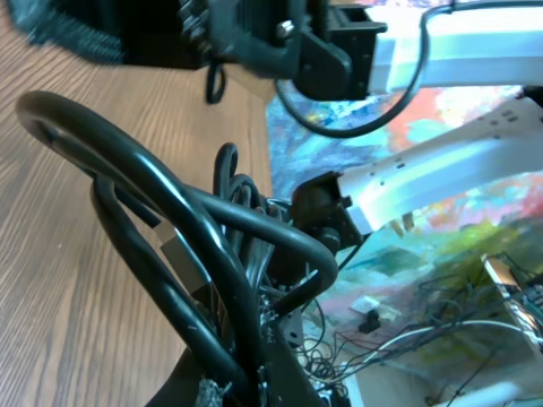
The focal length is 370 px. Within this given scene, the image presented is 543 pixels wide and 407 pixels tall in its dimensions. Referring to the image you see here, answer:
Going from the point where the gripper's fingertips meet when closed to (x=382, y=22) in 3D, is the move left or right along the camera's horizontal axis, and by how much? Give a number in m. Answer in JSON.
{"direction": "right", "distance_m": 0.088}

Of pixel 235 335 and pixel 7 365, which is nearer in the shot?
pixel 235 335

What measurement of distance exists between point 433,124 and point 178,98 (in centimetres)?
69.9

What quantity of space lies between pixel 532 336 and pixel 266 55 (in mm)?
1378

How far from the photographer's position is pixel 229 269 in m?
0.07

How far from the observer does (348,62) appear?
270mm

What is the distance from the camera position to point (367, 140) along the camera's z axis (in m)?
1.03

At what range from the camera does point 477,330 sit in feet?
5.21

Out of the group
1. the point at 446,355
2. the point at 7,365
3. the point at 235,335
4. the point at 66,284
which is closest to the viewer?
the point at 235,335

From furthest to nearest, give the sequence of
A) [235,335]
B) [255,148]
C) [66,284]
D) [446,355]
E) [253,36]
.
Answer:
[446,355] > [255,148] > [66,284] > [253,36] > [235,335]

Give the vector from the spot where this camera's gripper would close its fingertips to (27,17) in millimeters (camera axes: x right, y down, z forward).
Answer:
(-92, -110, 47)

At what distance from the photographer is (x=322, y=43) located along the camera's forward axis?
0.26m

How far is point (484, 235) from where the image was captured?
1.34m

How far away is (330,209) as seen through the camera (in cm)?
38.6

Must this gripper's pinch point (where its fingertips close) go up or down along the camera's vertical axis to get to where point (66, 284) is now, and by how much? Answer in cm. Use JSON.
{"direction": "down", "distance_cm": 4.1}

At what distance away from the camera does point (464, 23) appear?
0.28 meters

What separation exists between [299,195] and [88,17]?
0.29 metres

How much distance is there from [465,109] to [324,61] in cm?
86.9

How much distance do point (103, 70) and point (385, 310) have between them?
56.22 inches

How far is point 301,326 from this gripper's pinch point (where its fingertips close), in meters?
0.38

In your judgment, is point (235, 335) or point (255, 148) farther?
point (255, 148)

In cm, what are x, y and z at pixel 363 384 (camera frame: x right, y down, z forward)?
(40.3, 80.0, 163.8)

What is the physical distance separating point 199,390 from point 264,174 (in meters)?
0.64

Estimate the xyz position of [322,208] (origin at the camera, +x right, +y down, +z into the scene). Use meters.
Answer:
(0.054, 0.005, 0.393)

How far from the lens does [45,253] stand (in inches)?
13.12

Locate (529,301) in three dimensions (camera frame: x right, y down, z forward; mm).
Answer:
(880, 335, 1303)

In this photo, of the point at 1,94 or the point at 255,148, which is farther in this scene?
the point at 255,148
